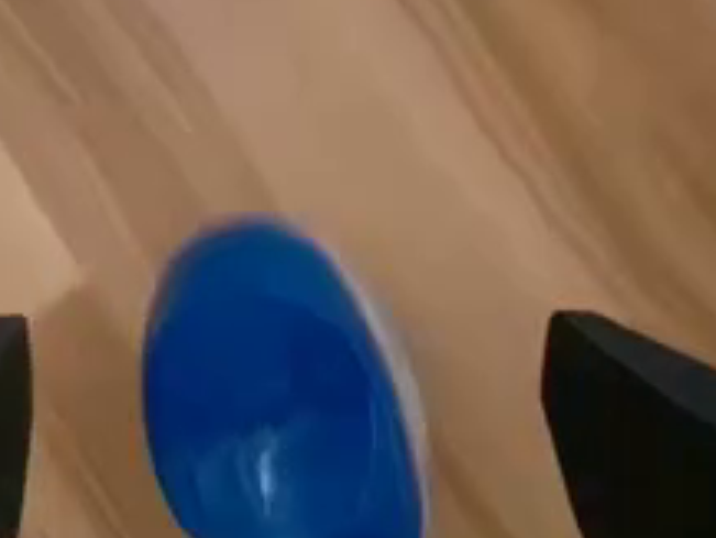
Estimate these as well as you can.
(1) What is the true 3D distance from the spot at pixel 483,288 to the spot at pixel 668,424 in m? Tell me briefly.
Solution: About 0.172 m apart.
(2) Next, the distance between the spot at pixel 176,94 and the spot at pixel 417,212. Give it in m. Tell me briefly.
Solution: Estimated: 0.068 m.
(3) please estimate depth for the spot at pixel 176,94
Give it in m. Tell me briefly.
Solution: 0.269 m, roughly.
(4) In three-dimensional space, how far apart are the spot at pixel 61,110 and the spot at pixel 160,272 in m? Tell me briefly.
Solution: Around 0.051 m, point to point.
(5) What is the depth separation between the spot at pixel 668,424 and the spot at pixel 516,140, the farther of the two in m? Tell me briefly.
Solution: 0.173 m.
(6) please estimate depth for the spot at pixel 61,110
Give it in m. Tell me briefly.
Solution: About 0.271 m.
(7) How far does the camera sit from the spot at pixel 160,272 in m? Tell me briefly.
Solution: Looks like 0.267 m.
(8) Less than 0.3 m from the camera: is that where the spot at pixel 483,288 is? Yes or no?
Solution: yes
